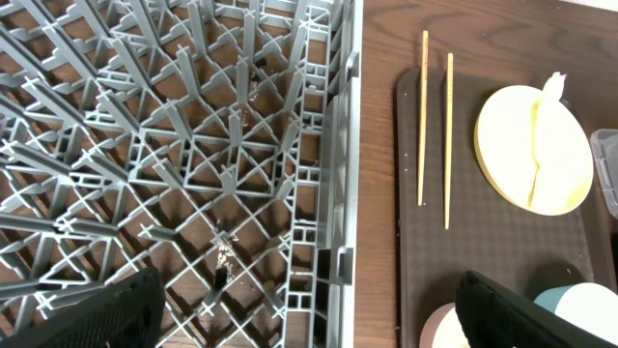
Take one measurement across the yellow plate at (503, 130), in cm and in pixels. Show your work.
True size ≈ 18.5 cm
Opposite edges: (485, 103), (582, 200)
Size in pixels = √((582 - 485)² + (200 - 103)²) = 137 px
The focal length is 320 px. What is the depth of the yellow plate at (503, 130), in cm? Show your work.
Depth = focal length · true size / size in pixels = 320 · 18.5 / 137 = 43.2 cm
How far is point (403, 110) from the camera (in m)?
0.41
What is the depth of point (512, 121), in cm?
44.5
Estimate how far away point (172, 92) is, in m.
0.35
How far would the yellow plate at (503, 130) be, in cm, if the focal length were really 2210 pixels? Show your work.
Depth = focal length · true size / size in pixels = 2210 · 18.5 / 137 = 298.4 cm
